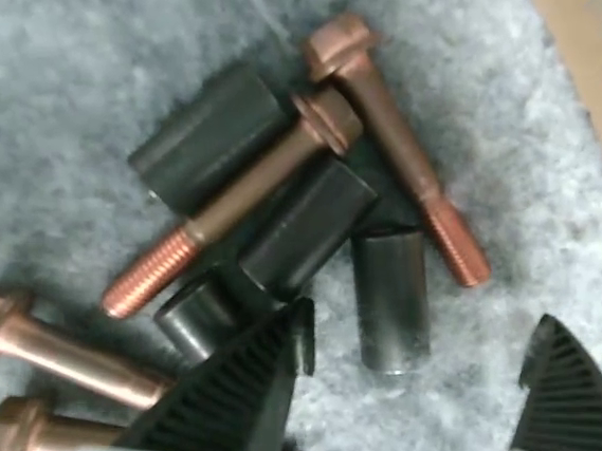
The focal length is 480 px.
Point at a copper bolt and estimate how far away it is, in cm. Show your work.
Location: (328, 123)
Endpoints: (112, 284), (348, 104)
Size in pixels = √((348 − 112)² + (284 − 104)²) = 297 px
Physical size ≈ 6.9 cm
Depth = focal length × physical size / size in pixels = 480 × 6.9 / 297 = 11.2 cm
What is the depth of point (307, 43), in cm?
10.4
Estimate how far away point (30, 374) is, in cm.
11.7
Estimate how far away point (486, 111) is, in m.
0.118
